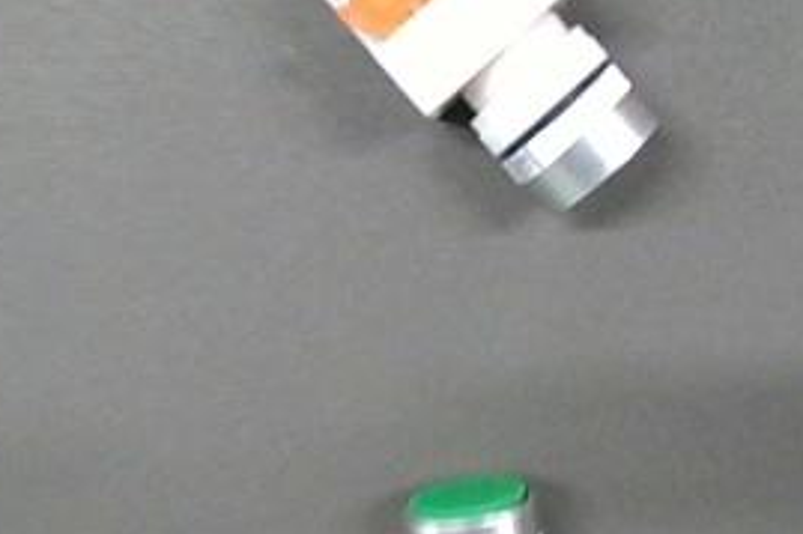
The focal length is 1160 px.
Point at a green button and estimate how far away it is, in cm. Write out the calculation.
Location: (485, 493)
Opposite edges: (410, 498), (523, 498)
Size in the image = 523 - 410 = 113 px
Physical size ≈ 2.4 cm
Depth = focal length · physical size / size in the image = 1160 · 2.4 / 113 = 24.6 cm
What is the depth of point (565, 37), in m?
0.204
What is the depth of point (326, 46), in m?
0.227
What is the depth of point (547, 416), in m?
0.244
